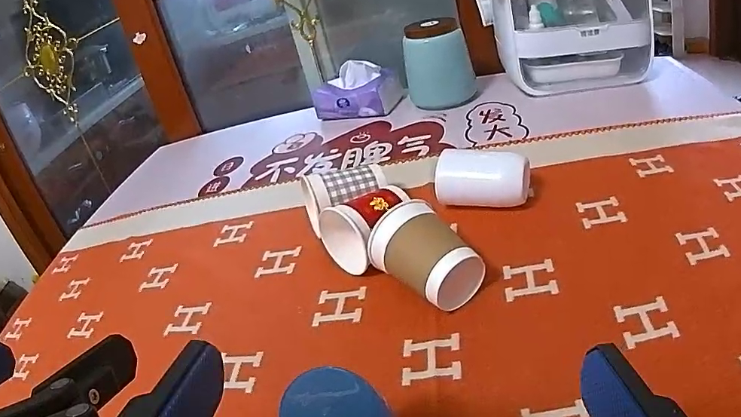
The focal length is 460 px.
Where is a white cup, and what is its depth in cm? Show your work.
Location: (480, 178)
Opposite edges: (434, 177), (529, 180)
Size in pixels = sqrt((529 - 434)^2 + (180 - 177)^2) = 95 px
Physical size ≈ 10.0 cm
Depth = focal length * physical size / size in pixels = 460 * 10.0 / 95 = 48.4 cm
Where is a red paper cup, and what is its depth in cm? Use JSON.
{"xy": [362, 219], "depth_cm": 43.1}
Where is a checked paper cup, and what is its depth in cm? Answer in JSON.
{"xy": [341, 185], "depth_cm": 49.5}
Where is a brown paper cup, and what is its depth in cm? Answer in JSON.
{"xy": [426, 253], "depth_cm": 37.7}
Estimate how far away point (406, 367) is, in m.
0.356
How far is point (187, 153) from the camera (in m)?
0.887
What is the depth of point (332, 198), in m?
0.487
